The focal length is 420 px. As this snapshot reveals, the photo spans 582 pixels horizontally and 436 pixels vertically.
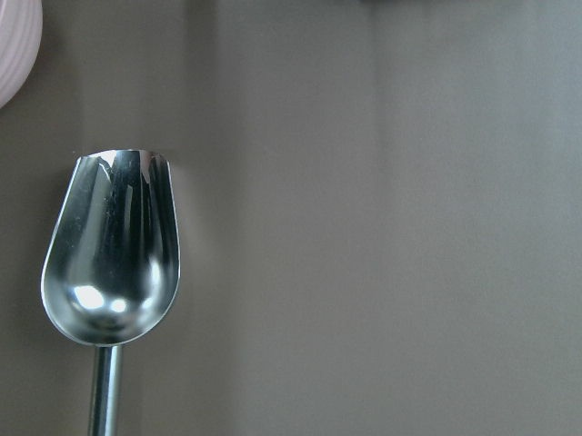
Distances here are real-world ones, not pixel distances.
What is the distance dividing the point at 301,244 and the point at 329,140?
0.284 ft

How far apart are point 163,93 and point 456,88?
23.5 centimetres

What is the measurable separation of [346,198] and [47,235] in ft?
0.792

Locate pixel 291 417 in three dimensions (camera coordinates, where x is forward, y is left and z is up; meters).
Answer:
(0.331, 0.001, -0.158)

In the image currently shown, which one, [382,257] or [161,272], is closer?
[161,272]

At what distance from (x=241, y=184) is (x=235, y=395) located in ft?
0.548

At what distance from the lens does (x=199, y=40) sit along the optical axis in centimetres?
33.9

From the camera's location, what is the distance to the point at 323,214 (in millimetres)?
335

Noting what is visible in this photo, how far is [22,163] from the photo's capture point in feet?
1.109

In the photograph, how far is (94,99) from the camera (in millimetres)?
339

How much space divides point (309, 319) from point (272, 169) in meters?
0.123

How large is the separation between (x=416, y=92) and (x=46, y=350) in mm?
360

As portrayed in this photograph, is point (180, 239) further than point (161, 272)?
Yes

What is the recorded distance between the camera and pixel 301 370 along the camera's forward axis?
332 mm

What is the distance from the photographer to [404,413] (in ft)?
1.084

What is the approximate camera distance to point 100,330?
0.296 metres

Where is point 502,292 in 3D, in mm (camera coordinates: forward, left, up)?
(332, -166, -60)

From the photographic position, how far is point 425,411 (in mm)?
330

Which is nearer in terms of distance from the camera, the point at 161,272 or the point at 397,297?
the point at 161,272

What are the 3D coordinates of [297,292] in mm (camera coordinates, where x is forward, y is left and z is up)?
(334, -4, -61)

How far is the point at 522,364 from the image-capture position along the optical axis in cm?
33.1
